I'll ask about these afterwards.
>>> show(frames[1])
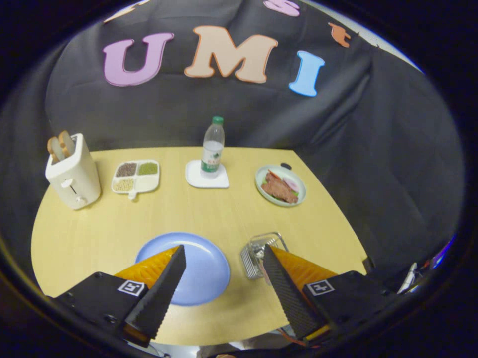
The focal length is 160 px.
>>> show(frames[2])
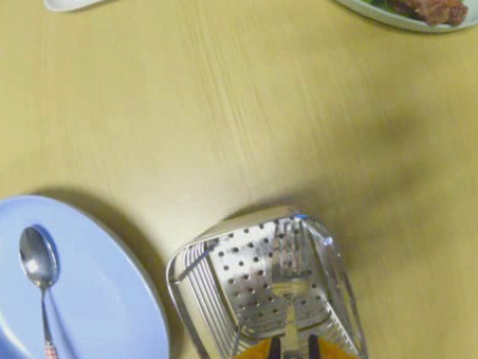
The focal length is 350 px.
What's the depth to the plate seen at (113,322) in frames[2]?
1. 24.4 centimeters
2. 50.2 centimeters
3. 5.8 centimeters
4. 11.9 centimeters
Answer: 1. 24.4 centimeters
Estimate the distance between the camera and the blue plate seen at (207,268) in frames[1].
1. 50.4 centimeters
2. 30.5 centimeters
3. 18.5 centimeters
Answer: 2. 30.5 centimeters
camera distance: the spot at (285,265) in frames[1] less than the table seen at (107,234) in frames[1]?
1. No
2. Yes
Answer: 2. Yes
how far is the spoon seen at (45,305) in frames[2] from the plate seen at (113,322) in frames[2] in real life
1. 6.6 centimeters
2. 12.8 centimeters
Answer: 1. 6.6 centimeters
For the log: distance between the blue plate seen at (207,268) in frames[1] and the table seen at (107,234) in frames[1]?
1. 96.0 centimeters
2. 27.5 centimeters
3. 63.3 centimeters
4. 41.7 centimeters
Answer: 2. 27.5 centimeters
